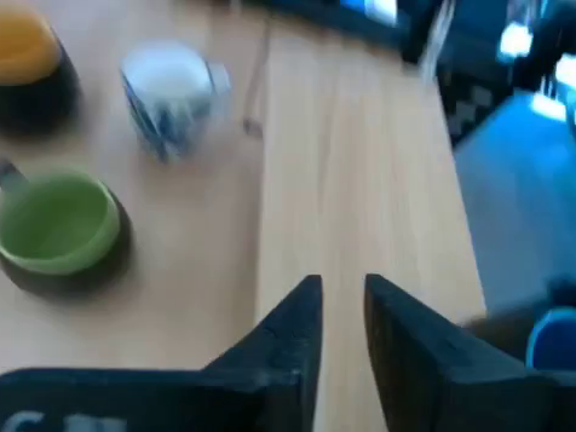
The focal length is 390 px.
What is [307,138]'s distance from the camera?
14.52 inches

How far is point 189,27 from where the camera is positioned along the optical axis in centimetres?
59.3

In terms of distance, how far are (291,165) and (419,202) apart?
5.11 inches

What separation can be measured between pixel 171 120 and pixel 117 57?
0.20 meters

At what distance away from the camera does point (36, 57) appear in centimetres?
36.7

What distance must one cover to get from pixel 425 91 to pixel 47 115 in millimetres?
401

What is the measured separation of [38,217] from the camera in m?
0.34

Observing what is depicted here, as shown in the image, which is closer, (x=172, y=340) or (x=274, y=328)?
(x=274, y=328)

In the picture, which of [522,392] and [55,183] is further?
[55,183]

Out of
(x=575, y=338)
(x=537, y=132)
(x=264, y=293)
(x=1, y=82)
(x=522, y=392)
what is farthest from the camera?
(x=537, y=132)

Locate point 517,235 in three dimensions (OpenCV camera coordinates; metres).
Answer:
(1.044, 0.088, 1.729)

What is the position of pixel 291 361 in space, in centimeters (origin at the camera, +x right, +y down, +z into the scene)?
(0.0, 2.2, 6.0)

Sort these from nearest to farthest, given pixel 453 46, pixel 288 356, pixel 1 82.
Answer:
pixel 288 356
pixel 1 82
pixel 453 46

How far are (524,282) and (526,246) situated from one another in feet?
0.63

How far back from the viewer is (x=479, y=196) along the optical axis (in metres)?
1.77

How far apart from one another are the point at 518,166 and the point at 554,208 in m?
0.27

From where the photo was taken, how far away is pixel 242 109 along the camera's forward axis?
21.60 inches

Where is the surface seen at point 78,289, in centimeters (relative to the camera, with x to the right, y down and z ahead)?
(-17.3, 6.1, 32.7)

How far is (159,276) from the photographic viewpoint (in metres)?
0.42

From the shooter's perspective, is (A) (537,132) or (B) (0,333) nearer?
(B) (0,333)

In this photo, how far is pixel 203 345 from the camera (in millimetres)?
396

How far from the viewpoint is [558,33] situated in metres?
0.64

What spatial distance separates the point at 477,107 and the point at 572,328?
0.66 m
